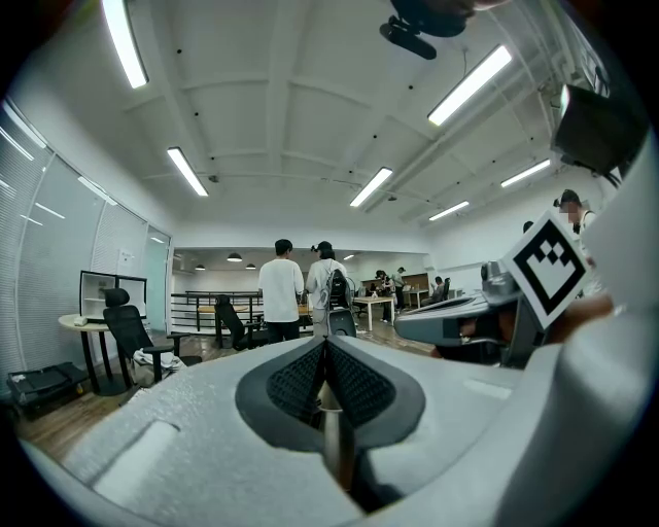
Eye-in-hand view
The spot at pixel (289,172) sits 10.8 feet from the camera.
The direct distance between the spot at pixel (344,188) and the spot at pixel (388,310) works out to 12.6 feet.
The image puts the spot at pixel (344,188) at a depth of 12.9 feet.
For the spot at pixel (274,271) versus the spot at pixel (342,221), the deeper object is the spot at pixel (342,221).
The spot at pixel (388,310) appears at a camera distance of 15.0 feet.
